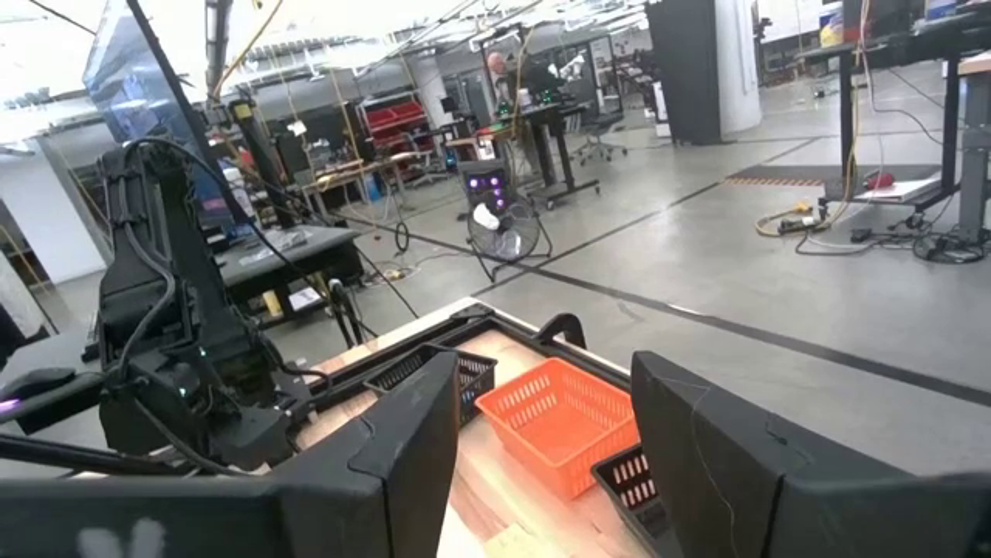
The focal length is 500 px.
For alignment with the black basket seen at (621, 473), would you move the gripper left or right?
That's right.
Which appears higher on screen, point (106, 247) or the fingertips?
In the photo, point (106, 247) appears higher than the fingertips.
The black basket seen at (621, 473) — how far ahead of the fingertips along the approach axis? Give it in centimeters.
Around 23.8cm forward.
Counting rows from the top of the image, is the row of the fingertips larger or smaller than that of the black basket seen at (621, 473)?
The row number is smaller for the fingertips.
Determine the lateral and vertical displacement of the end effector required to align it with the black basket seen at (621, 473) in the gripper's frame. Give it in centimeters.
The gripper should go 9.3cm right and 24.0cm down.
